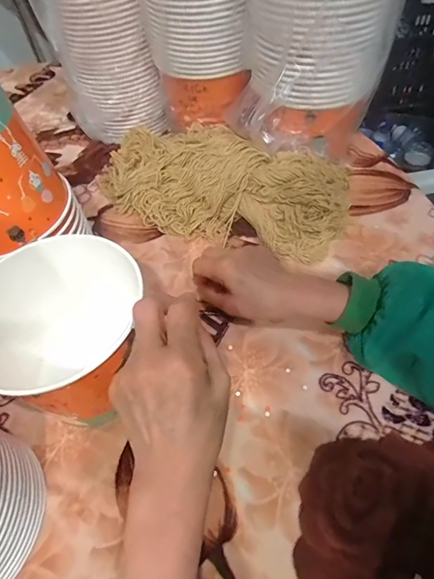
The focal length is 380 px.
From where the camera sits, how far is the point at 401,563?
313 millimetres

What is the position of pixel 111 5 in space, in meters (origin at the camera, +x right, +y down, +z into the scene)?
(-0.147, -0.394, 0.531)

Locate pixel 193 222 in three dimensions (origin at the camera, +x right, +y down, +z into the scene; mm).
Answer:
(-34, -95, 543)

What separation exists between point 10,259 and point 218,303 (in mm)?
216

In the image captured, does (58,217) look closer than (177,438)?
No

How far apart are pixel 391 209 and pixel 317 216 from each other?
157 millimetres

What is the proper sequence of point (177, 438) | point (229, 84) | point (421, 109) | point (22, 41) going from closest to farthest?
point (177, 438), point (229, 84), point (22, 41), point (421, 109)

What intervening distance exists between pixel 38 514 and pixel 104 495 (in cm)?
6.1

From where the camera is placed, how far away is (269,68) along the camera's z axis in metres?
0.480

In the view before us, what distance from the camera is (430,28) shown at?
59.81 inches

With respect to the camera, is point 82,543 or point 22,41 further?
point 22,41

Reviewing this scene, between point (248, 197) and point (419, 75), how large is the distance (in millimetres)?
1378

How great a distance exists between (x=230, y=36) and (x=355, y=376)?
0.471 metres

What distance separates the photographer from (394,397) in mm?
393

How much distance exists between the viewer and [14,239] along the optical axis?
399 millimetres

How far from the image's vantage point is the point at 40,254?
1.252 feet

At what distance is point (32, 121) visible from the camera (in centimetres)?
77.6

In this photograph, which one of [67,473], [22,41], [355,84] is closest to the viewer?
[67,473]

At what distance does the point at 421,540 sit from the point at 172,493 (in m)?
0.229

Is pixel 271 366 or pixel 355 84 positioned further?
pixel 355 84

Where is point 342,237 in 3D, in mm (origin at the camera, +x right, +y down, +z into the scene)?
(173, -71, 527)

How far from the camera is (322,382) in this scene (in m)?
0.409

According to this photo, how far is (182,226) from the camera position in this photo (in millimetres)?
544
